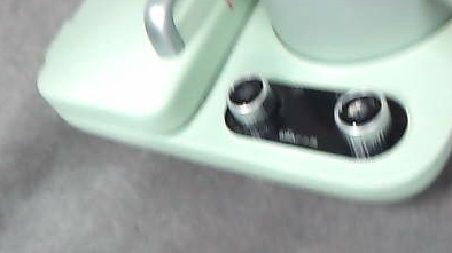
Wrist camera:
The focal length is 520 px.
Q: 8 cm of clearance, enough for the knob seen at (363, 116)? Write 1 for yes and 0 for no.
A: 1
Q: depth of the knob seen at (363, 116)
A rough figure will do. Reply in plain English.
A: The camera depth at the knob seen at (363, 116) is 32 cm.
